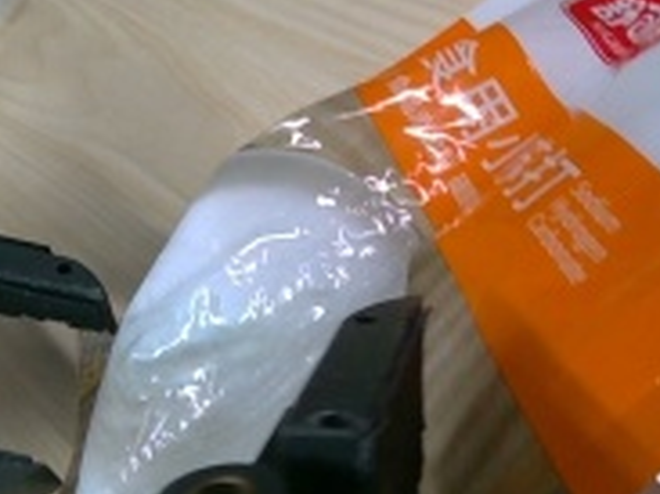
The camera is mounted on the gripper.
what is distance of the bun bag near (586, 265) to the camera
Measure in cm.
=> 10.9 cm
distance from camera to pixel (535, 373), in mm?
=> 103 mm
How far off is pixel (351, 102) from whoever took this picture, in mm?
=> 178 mm
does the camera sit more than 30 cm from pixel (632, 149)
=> no
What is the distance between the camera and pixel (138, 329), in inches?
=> 6.6 in
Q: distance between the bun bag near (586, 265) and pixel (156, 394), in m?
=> 0.088 m
